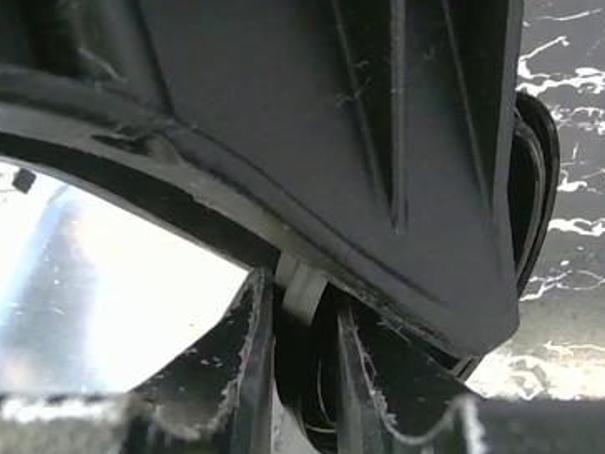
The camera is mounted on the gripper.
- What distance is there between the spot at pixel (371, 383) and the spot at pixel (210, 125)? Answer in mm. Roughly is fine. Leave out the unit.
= 41
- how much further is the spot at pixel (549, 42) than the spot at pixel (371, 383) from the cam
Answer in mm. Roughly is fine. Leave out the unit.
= 475
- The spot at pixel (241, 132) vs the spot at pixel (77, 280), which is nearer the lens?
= spot at pixel (241, 132)
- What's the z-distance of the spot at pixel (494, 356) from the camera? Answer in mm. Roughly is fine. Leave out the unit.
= 444
